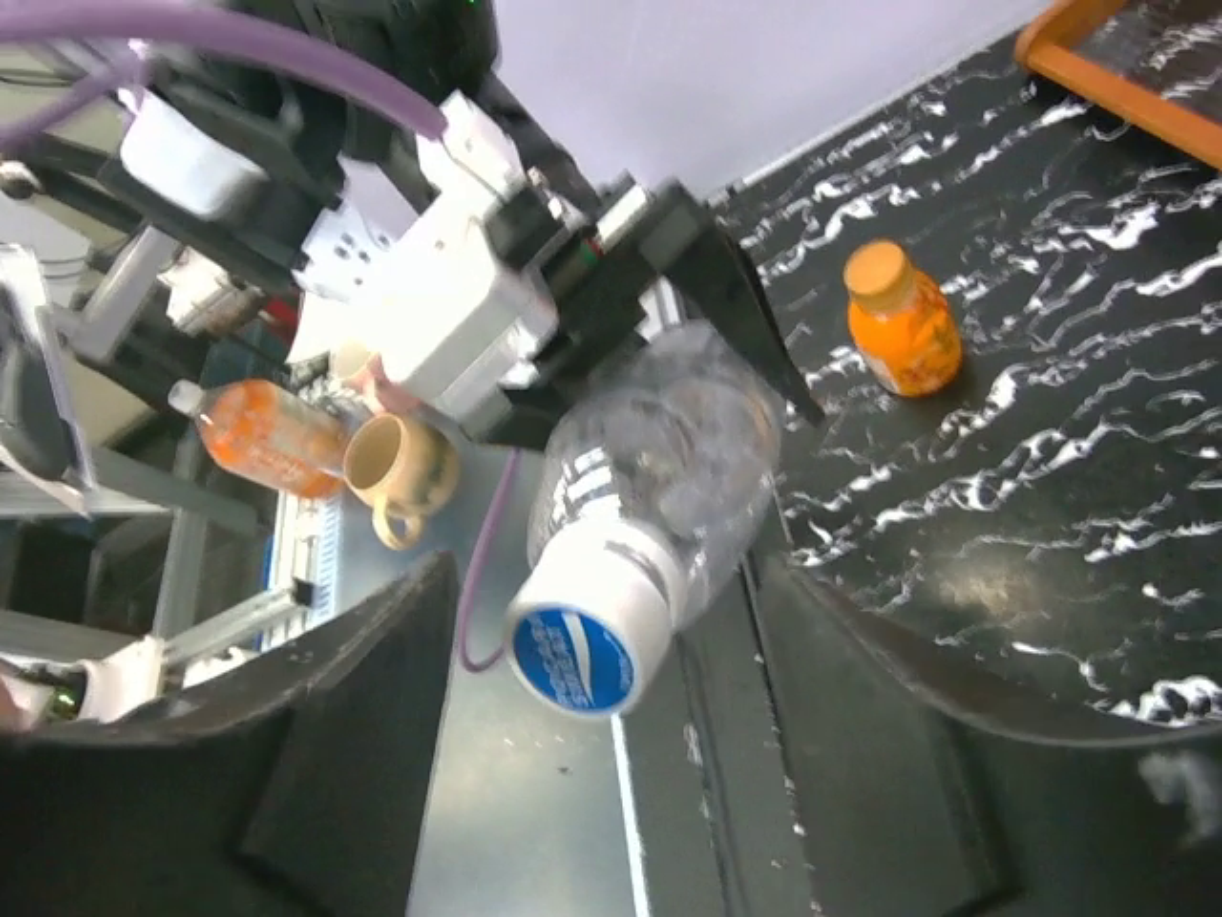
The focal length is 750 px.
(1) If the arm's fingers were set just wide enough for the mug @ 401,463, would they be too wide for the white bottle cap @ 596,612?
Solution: yes
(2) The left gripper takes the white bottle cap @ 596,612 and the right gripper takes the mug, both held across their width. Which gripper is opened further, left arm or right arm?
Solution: right arm
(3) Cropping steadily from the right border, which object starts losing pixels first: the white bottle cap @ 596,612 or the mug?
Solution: the white bottle cap
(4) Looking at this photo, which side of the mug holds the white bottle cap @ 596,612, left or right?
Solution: right
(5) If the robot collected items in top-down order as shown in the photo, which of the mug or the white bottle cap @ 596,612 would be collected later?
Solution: the white bottle cap
